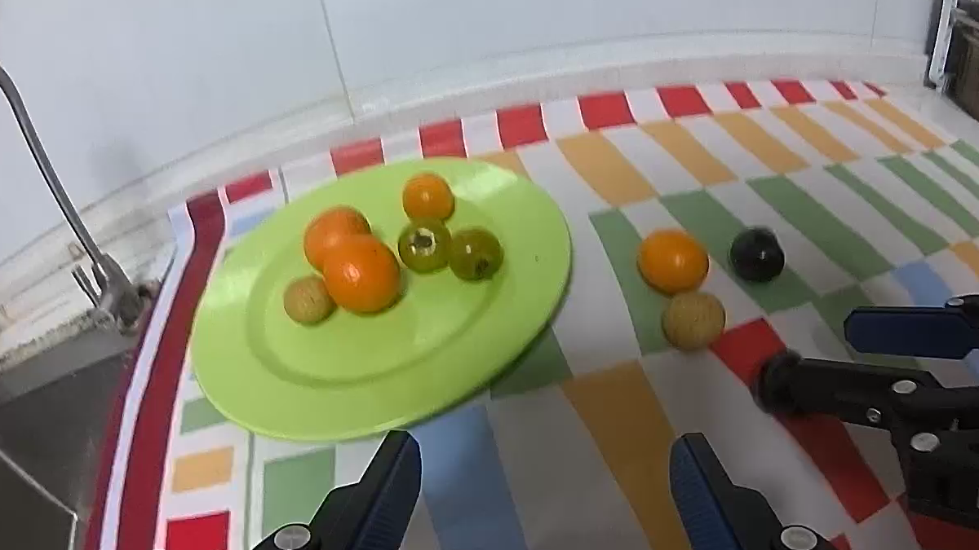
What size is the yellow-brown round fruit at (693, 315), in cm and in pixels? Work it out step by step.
True span ≈ 2.6 cm
Edge pixels: (693, 292), (693, 350)
Apparent span = 350 - 292 = 58 px
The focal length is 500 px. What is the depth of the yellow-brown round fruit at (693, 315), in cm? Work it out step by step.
Distance from the camera = focal length * true span / apparent span = 500 * 2.6 / 58 = 22.4 cm
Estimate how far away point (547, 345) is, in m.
0.23
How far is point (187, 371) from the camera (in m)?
0.24
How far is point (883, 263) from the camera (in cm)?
25.0
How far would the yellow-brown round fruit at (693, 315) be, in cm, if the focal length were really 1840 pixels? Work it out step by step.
Distance from the camera = focal length * true span / apparent span = 1840 * 2.6 / 58 = 82.5 cm
